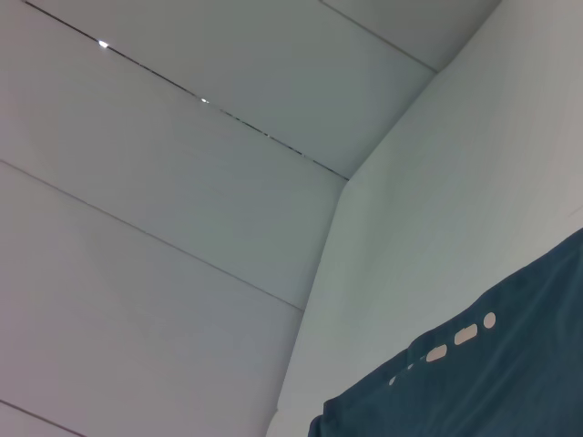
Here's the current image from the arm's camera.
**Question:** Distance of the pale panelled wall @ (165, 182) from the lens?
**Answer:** About 118.9 centimetres

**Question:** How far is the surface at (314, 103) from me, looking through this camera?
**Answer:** About 122.6 centimetres

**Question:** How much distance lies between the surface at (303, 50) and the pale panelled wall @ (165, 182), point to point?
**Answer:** About 40.3 centimetres

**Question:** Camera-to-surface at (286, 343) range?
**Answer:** About 110.6 centimetres

